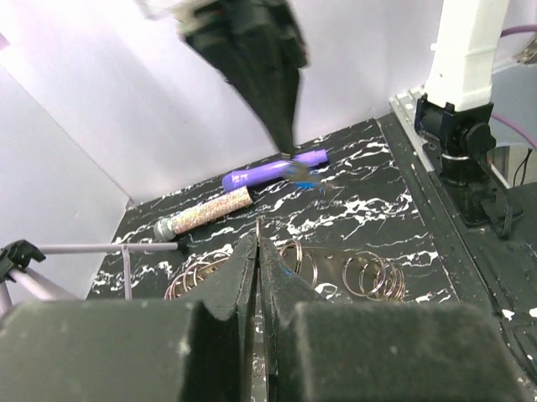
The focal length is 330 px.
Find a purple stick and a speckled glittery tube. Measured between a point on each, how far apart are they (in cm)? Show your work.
Purple stick: pixel (237, 179), depth ≈ 70.8 cm
Speckled glittery tube: pixel (236, 200), depth ≈ 68.0 cm
Difference in the image plane ≈ 4.5 cm
Depth difference = 70.8 − 68.0 = 2.8 cm
Distance = √(difference in the image plane² + depth difference²) = √(4.5² + 2.8²) = 5.3 cm
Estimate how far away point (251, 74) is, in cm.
23.8
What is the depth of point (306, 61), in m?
0.282
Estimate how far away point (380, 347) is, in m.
0.031
